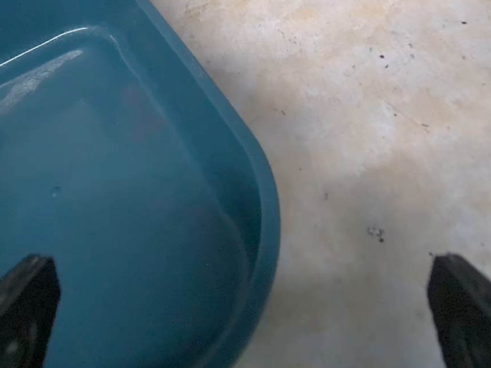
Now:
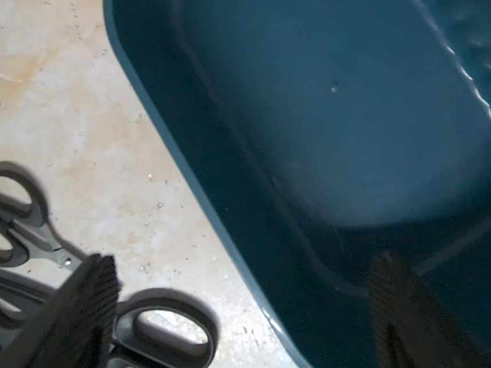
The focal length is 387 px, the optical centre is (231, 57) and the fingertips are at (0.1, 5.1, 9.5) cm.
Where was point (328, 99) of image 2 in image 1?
[49, 206]
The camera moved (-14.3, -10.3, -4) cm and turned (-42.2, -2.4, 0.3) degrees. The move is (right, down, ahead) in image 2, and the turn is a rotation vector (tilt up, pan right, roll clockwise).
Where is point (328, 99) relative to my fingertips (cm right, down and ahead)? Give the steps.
In image 1: (49, 206)
Lens distortion: small
Corrected for the turn = (49, 206) rotated by (42.2, 2.4, -0.3) degrees = (69, -92)
Disparity in x = 69 - 328 = -259 px
Pixels from centre = 69 - 231 = -162 px
Depth = (focal length × move right - pixels from centre × move ahead) / disparity = (387 × (-14.3) - (-162) × (-4)) / (-259) = (-5534.1 - 648) / (-259) = -6182.1 / (-259) = 23.9 cm
Right of the camera ≈ 6.0 cm
Down from the camera ≈ 2.4 cm
Offset = (right, down, depth) - fingertips = (6.0, 2.4, 23.9) - (0.1, 5.1, 9.5) = (5.9, -2.7, 14.4) cm
Between the fingers? no
